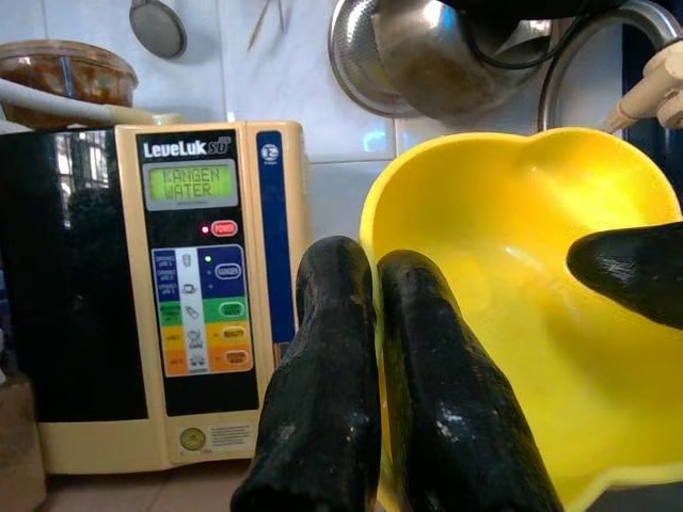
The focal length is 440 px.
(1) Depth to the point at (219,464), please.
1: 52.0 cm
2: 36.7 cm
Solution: 2: 36.7 cm
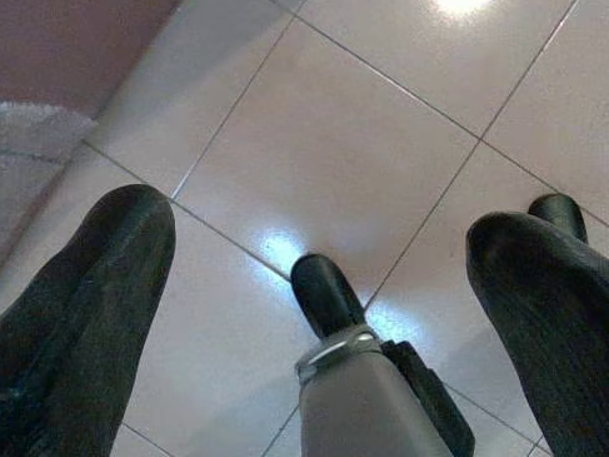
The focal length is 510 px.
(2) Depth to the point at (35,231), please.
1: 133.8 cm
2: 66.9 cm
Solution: 2: 66.9 cm
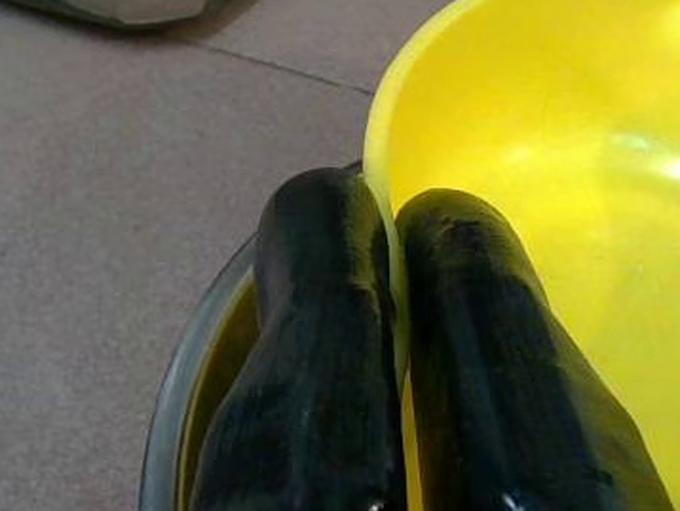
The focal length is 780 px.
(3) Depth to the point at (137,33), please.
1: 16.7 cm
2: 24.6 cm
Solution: 2: 24.6 cm
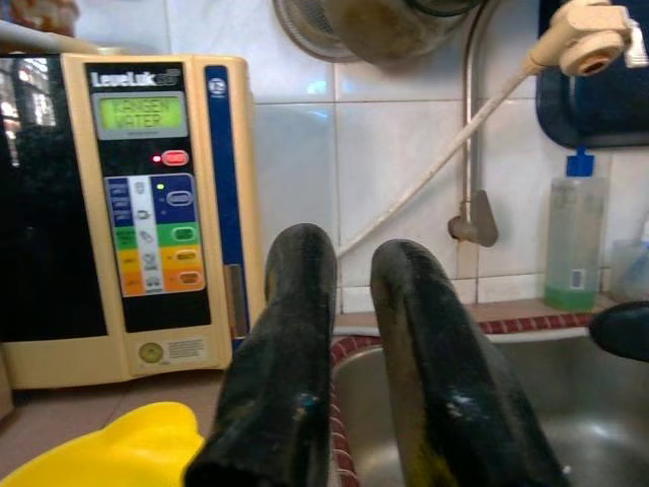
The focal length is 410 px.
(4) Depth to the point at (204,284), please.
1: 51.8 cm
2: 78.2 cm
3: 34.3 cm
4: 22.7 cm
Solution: 3: 34.3 cm
